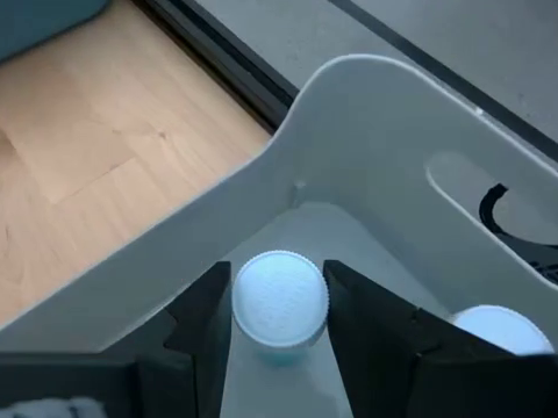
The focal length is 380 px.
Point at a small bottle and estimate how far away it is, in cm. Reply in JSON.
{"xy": [279, 303], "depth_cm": 9.7}
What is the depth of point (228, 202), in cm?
13.4
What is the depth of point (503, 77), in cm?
133.2
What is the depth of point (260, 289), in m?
0.098
